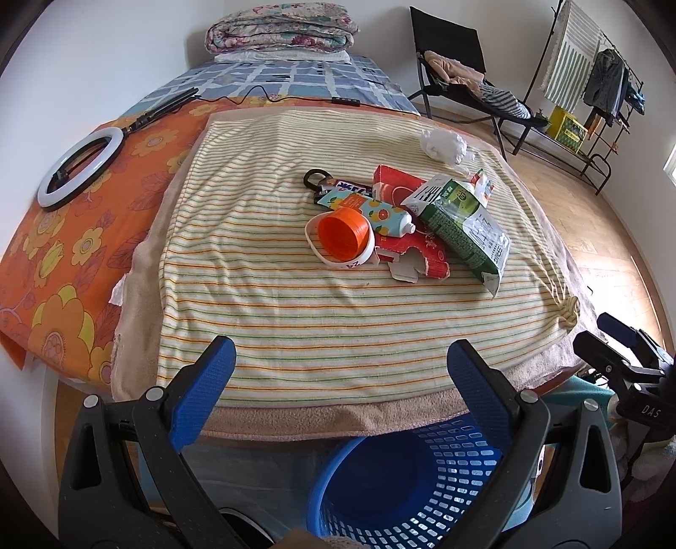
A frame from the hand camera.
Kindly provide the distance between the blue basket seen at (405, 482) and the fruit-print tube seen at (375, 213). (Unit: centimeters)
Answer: 46.7 cm.
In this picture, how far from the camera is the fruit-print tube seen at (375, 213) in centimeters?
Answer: 25.8 cm.
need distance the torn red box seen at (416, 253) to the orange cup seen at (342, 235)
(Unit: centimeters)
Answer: 7.9 cm.
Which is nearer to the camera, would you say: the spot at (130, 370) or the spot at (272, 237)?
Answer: The spot at (130, 370).
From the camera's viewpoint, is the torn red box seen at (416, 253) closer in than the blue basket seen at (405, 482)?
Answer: Yes.
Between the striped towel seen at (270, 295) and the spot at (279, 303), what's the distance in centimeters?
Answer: 1.1 cm.
